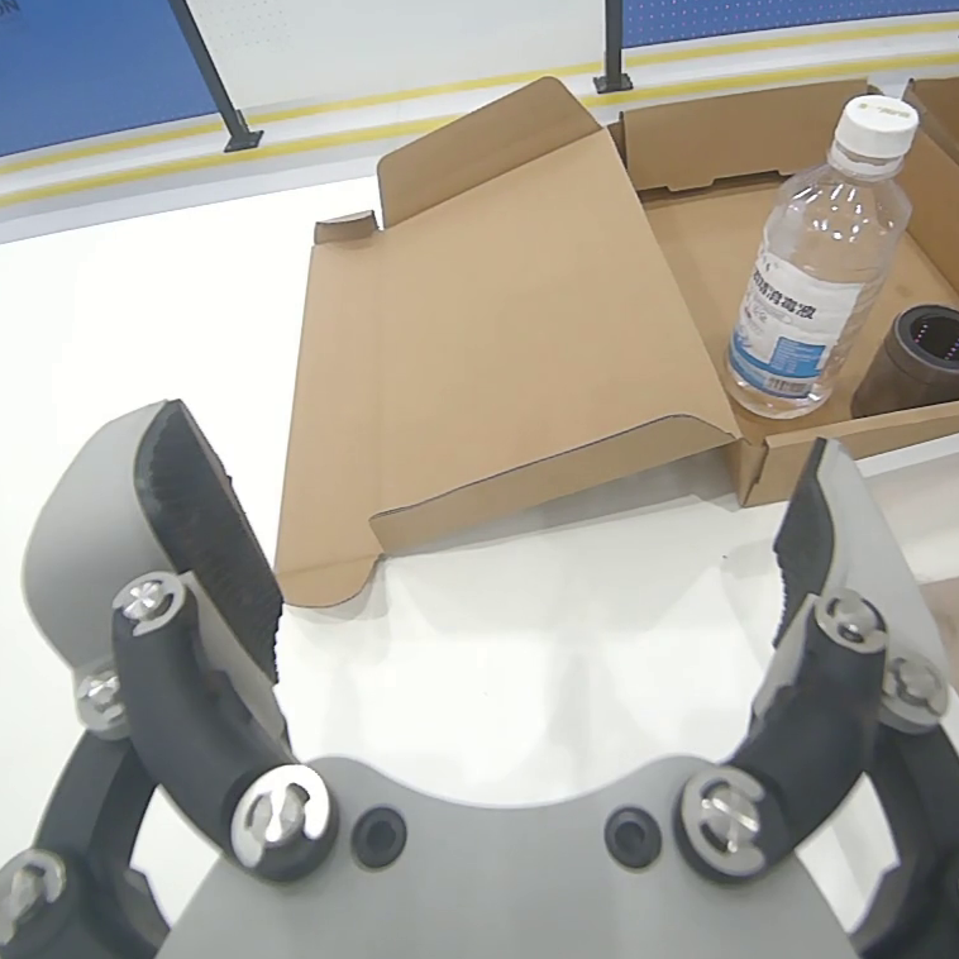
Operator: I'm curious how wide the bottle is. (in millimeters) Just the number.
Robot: 62
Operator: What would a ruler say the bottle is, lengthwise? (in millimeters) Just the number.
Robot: 182
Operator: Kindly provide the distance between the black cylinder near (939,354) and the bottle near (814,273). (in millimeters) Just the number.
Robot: 104
